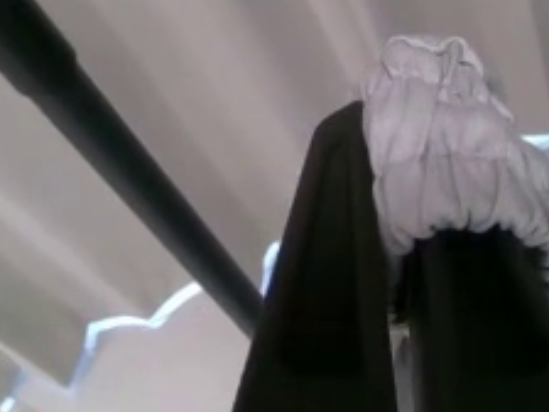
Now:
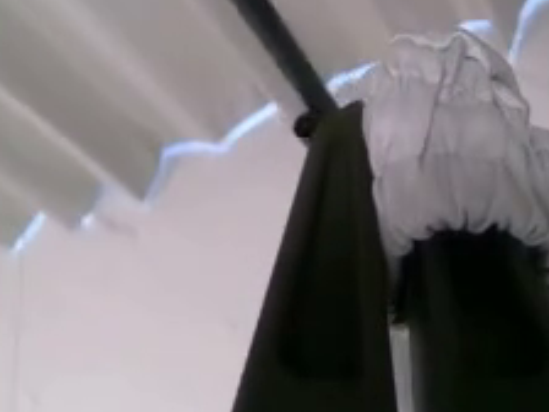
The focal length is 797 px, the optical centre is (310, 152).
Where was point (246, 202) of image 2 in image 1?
[182, 386]
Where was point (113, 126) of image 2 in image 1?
[34, 309]
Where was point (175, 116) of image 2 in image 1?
[103, 293]
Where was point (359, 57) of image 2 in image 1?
hidden
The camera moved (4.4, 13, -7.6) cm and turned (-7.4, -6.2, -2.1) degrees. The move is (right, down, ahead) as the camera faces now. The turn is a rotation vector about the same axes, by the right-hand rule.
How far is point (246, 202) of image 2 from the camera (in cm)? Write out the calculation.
Same point in image 1: (182, 386)
Lens distortion: small
Corrected for the turn = (182, 386) rotated by (7.4, 6.2, 2.1) degrees = (265, 273)
Parallax in y = 273 − 202 = 71 px
Pixels from centre = 273 − 152 = 121 px
Depth = (focal length × move down − pixels from centre × move ahead) ÷ parallax = (797 × 13 − 121 × (-7.6)) ÷ 71 = (10361 − (-919.6)) ÷ 71 = 11280.6 ÷ 71 = 158.9 cm
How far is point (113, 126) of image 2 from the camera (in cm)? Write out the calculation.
Same point in image 1: (34, 309)
Lens distortion: small
Corrected for the turn = (34, 309) rotated by (7.4, 6.2, 2.1) degrees = (128, 193)
Parallax in y = 193 − 126 = 67 px
Pixels from centre = 193 − 152 = 41 px
Depth = (focal length × move down − pixels from centre × move ahead) ÷ parallax = (797 × 13 − 41 × (-7.6)) ÷ 67 = (10361 − (-311.6)) ÷ 67 = 10672.6 ÷ 67 = 159.3 cm
